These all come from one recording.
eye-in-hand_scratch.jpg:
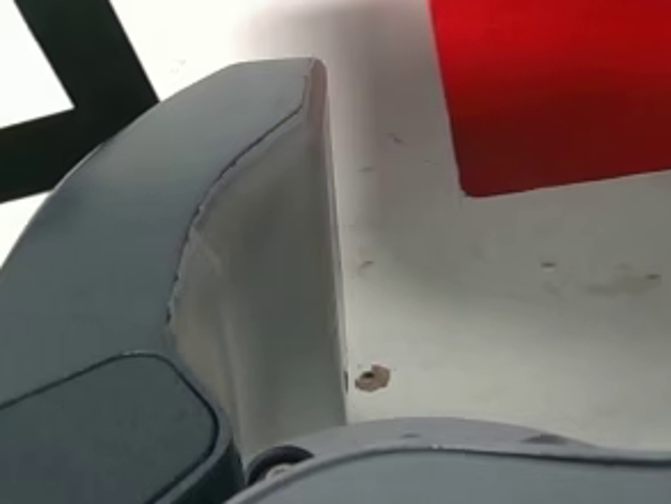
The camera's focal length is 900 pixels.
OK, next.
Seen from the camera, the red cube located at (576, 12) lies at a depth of 12.1 cm.
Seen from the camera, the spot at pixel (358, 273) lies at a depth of 21.0 cm.
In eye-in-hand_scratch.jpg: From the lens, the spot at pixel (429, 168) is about 18.9 cm away.
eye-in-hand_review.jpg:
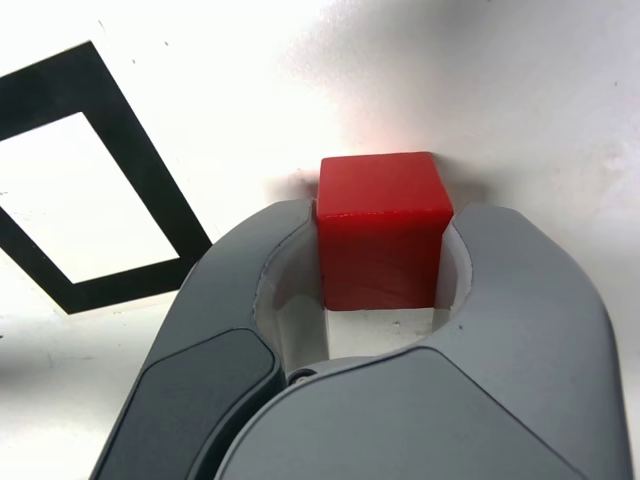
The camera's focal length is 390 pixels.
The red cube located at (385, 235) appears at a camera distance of 11.2 cm.
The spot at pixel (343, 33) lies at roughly 12.0 cm from the camera.
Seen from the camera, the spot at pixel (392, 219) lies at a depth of 10.9 cm.
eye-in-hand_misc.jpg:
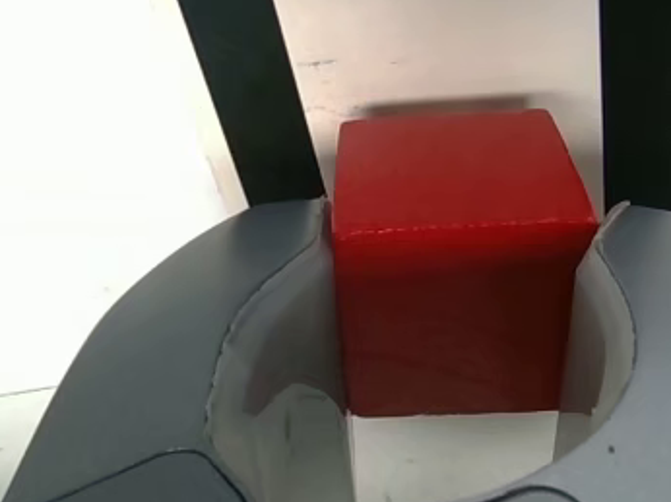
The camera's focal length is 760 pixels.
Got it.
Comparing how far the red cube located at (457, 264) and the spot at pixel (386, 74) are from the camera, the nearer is the red cube located at (457, 264).
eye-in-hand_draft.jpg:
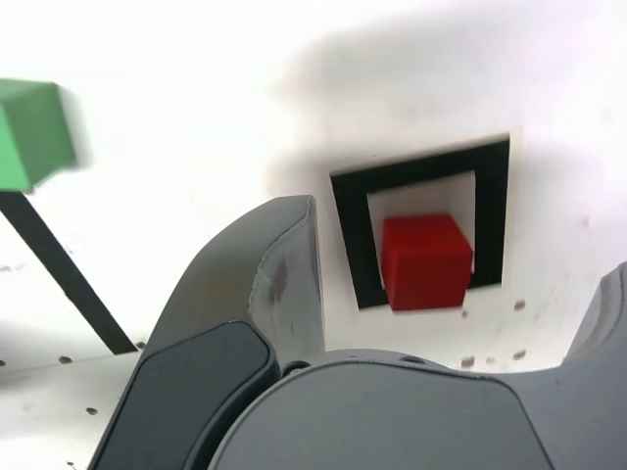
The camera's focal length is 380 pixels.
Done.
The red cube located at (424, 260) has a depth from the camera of 20.2 cm.
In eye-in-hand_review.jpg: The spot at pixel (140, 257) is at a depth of 17.9 cm.
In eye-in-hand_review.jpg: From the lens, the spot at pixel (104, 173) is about 15.3 cm away.
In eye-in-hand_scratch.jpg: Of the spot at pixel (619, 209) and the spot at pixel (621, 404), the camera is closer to the spot at pixel (619, 209).
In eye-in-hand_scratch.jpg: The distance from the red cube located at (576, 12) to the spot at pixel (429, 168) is 7.1 cm.
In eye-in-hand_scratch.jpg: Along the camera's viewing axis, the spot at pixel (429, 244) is 20.3 cm out.
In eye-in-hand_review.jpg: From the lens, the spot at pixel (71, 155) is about 14.9 cm away.
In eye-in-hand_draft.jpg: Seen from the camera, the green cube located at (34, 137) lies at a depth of 16.9 cm.
